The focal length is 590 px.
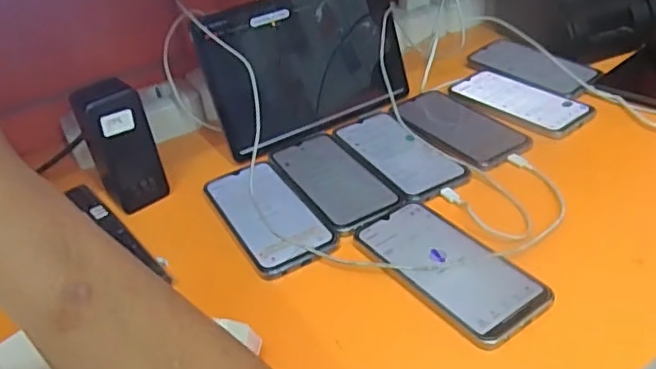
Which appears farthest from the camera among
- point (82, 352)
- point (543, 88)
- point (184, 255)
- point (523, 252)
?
point (543, 88)

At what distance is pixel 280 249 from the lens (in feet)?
1.794

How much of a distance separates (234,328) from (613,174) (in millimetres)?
397

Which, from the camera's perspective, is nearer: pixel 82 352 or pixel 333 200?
pixel 82 352

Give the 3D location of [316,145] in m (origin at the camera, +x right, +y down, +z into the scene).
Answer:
(-0.013, -0.045, 0.686)

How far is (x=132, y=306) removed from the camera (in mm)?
235

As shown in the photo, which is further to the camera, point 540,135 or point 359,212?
point 540,135

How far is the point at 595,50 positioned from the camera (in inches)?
31.96

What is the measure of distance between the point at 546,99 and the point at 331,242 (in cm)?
34.7

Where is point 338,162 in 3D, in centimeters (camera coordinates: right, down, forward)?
(1.2, -2.4, 65.6)

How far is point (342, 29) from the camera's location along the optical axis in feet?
2.378

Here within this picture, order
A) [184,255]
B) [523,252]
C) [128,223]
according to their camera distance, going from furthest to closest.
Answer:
[128,223], [184,255], [523,252]

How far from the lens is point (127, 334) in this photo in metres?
0.232

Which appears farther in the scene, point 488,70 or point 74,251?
point 488,70

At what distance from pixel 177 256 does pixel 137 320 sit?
1.099 feet

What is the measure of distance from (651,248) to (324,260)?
28.1cm

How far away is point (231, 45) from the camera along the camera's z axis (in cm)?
65.3

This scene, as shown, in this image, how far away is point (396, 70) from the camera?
2.530 ft

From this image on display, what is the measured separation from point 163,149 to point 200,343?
504 mm

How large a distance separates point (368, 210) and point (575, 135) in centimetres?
25.6

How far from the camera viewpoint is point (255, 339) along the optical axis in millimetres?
442

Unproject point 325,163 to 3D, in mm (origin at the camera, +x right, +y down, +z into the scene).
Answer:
(-2, -23, 657)

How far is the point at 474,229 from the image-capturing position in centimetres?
53.3
